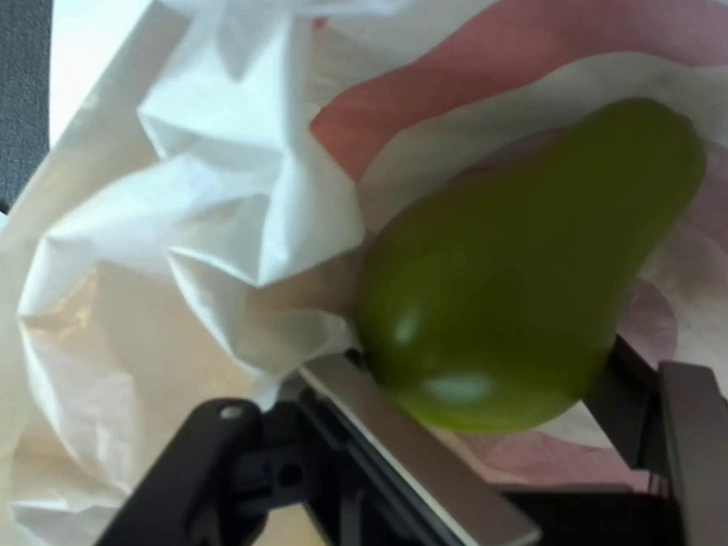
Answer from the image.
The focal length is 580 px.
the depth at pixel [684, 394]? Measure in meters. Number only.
0.117
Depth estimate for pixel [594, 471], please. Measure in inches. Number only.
7.8
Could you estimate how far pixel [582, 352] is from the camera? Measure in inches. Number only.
5.0
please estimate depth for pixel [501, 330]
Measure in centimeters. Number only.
12.3
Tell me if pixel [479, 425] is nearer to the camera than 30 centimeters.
Yes
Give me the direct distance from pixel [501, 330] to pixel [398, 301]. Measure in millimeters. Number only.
23
